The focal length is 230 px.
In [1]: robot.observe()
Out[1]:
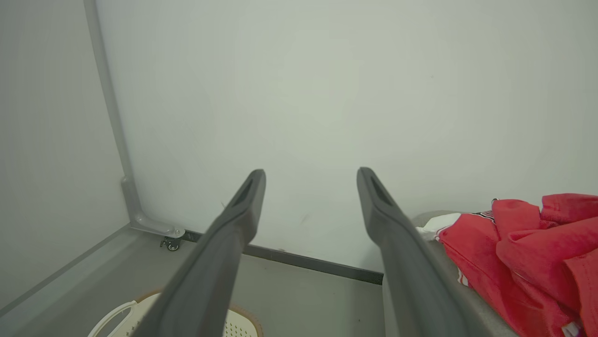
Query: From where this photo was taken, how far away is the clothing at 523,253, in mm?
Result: 243mm.
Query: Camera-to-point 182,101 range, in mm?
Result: 620mm.
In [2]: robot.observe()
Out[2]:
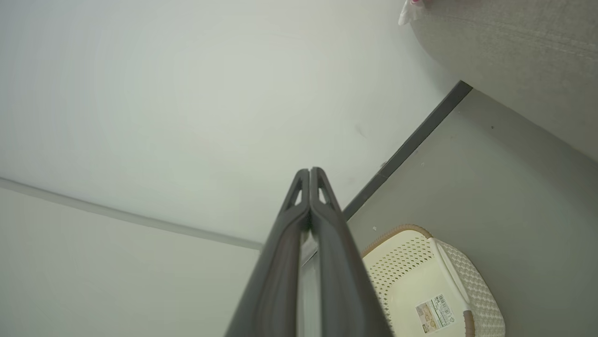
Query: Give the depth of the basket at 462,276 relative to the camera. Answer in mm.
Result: 346mm.
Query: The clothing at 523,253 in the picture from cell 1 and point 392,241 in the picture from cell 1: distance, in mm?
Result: 283mm.
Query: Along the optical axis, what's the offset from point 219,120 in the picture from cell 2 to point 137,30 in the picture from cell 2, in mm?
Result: -139mm.
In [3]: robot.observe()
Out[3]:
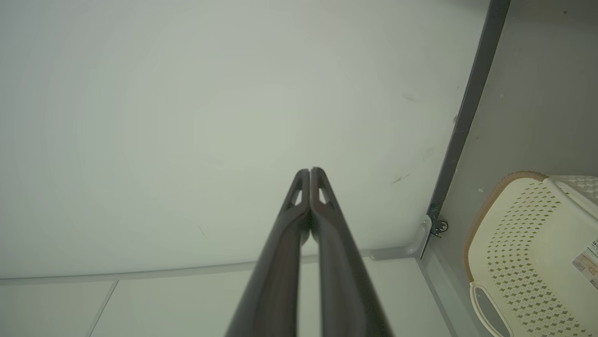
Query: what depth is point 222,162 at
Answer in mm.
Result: 631mm.
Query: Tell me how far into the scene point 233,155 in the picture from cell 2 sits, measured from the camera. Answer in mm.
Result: 654mm.
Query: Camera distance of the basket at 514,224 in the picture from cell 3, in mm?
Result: 434mm.
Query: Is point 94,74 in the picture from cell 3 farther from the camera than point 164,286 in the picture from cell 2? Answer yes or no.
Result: No.
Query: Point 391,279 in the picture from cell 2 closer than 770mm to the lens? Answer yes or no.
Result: Yes.
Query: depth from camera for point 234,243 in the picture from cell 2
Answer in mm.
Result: 874mm.
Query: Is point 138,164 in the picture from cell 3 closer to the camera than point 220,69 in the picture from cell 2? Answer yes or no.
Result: No.
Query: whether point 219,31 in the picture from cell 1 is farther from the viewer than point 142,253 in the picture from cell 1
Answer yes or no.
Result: No.
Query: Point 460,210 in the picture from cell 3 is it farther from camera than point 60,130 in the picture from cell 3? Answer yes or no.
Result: Yes.
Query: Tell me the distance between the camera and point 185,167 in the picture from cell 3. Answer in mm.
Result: 630mm.
